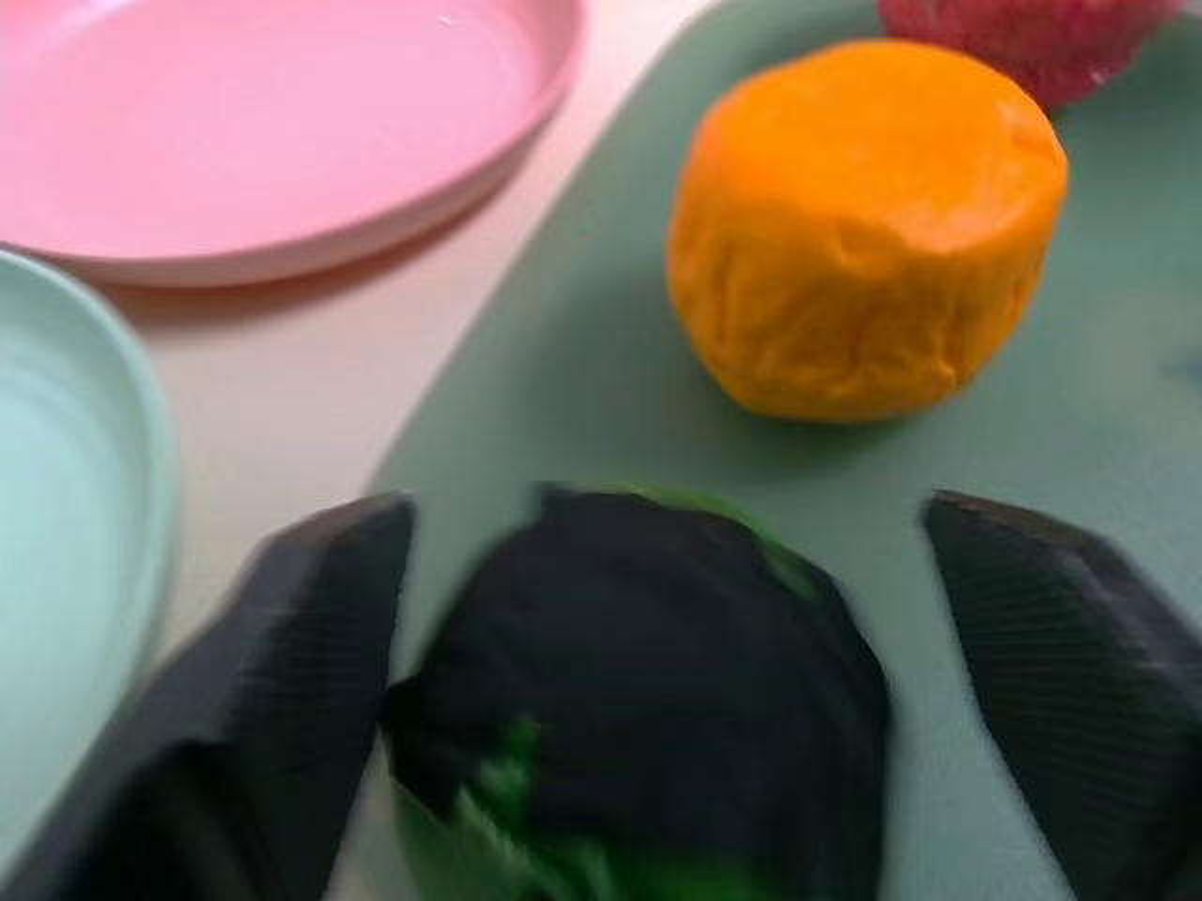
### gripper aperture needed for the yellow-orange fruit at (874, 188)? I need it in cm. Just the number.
6.3

